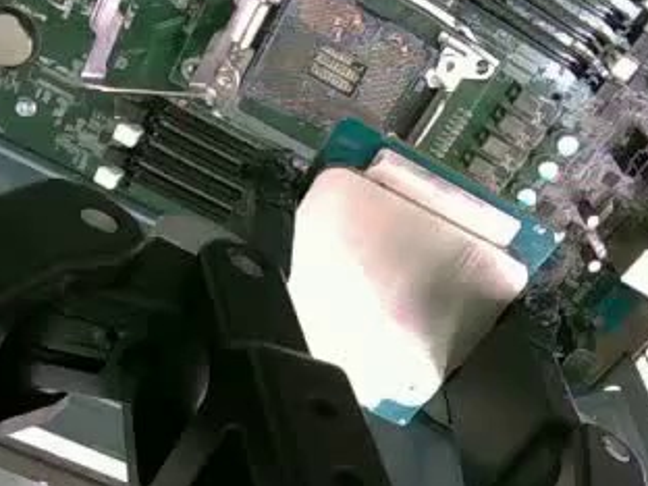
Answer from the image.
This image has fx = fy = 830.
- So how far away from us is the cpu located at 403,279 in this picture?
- The depth is 0.146 m.
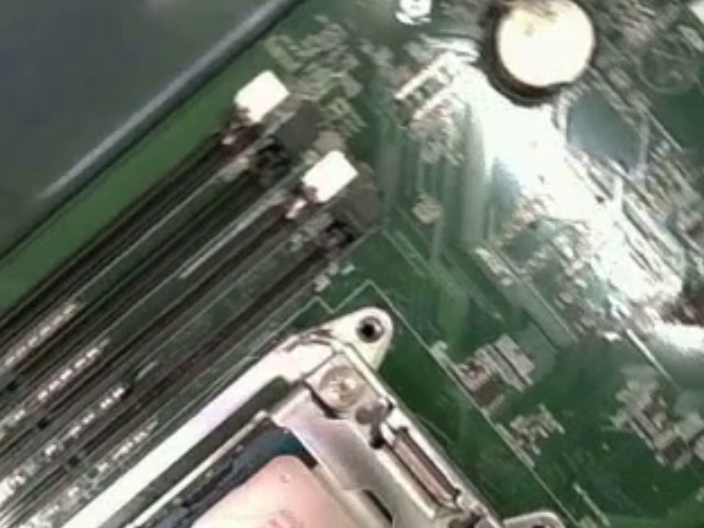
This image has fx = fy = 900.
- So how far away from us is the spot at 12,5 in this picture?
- The depth is 0.108 m.
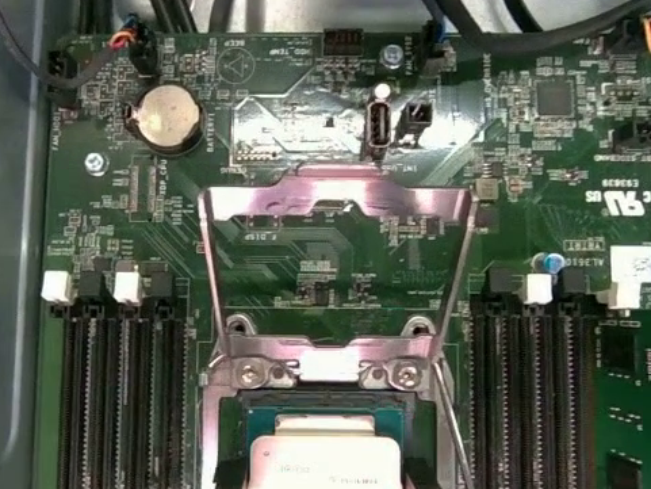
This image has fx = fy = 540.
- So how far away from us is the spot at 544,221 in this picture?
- The depth is 0.172 m.
